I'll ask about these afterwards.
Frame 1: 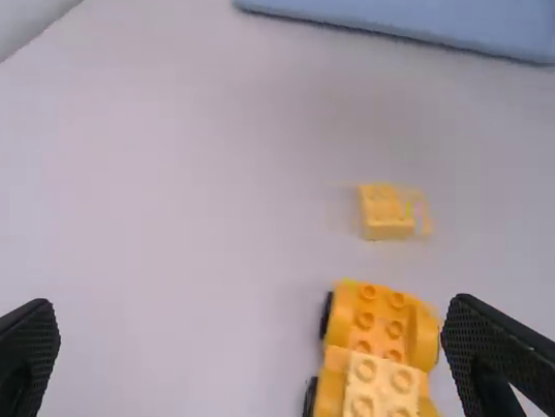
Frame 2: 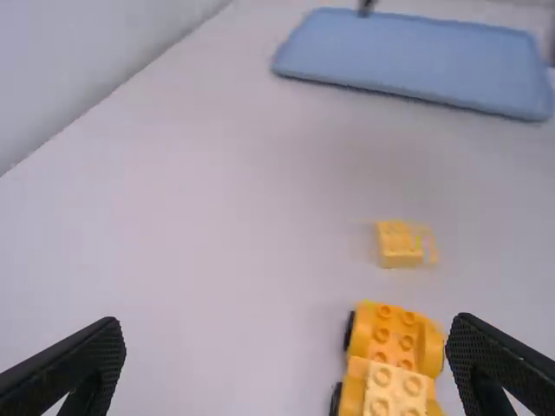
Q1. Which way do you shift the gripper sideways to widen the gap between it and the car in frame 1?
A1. Left

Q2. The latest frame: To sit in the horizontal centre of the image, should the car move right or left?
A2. Left

